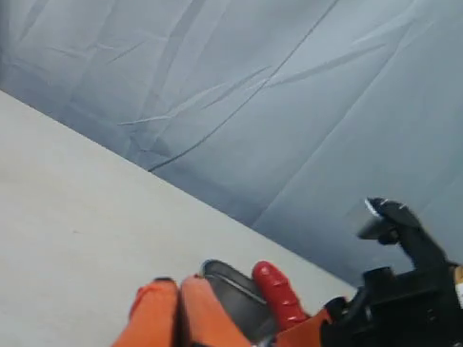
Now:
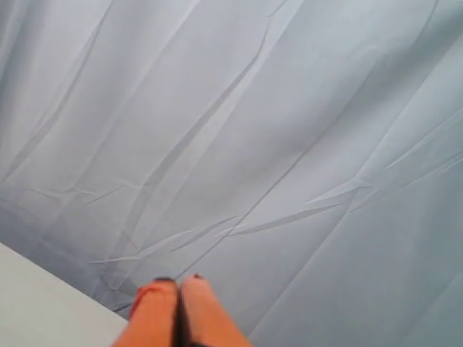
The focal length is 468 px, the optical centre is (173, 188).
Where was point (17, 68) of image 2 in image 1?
out of view
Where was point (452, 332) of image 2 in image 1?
out of view
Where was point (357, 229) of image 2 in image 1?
[406, 71]
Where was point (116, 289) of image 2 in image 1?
[148, 150]
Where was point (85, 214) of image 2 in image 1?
[110, 72]
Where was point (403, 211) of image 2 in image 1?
[459, 47]
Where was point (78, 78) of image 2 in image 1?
out of view
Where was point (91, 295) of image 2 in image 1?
[125, 156]
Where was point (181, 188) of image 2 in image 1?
[211, 37]
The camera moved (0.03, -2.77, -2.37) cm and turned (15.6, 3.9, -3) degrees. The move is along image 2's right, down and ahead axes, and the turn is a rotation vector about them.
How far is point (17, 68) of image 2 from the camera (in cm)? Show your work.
In image 1: out of view, so can't triangulate
Depth by eye ≈ 71.9 cm
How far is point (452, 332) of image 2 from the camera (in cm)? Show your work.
In image 1: out of view, so can't triangulate
Depth by eye ≈ 86.9 cm
